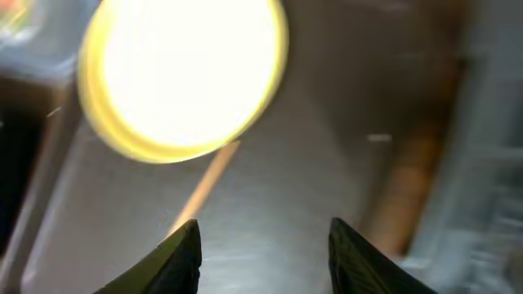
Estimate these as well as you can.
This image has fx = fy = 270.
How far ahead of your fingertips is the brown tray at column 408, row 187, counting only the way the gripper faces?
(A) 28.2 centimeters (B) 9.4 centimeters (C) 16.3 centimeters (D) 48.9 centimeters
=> (B) 9.4 centimeters
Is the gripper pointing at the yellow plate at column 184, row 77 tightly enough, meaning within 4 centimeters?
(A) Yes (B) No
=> (B) No
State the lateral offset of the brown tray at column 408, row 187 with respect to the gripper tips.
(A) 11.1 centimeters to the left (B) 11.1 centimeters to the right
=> (B) 11.1 centimeters to the right
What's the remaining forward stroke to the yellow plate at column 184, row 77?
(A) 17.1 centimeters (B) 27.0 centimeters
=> (A) 17.1 centimeters
